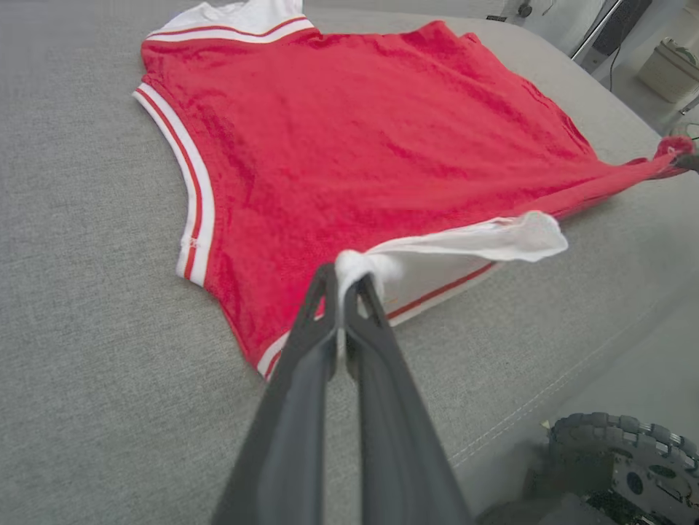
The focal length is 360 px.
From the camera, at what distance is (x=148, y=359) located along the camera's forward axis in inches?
6.83

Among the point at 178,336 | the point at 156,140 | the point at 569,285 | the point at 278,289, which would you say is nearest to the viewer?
the point at 178,336

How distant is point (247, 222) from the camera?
0.718 feet

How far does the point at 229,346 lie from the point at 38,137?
0.18 metres

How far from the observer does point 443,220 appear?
267 millimetres

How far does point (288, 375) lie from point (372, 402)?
16mm

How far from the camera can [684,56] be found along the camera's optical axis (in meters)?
1.66

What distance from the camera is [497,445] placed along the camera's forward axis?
0.23 meters

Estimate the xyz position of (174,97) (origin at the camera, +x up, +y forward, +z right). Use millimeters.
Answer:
(119, 242, -125)

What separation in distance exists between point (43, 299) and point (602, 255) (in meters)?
0.42

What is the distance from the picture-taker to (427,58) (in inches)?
15.38

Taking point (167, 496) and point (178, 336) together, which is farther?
point (178, 336)

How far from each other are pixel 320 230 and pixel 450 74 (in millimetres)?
270

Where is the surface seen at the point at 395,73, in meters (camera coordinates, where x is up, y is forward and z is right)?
(0.197, 0.365, 0.049)

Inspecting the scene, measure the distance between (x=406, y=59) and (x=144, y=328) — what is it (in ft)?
1.21

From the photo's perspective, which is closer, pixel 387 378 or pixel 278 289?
pixel 387 378

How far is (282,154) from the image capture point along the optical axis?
0.25 metres

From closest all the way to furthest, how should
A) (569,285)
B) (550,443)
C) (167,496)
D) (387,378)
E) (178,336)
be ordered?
(387,378) < (167,496) < (178,336) < (569,285) < (550,443)

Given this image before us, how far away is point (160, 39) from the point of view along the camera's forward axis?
0.899 ft

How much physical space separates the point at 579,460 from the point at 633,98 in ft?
6.17

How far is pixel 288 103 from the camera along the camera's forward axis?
28.5 centimetres

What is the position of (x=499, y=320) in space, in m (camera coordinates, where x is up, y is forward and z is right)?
(-0.041, 0.261, 0.107)

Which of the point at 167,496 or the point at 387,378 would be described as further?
the point at 167,496
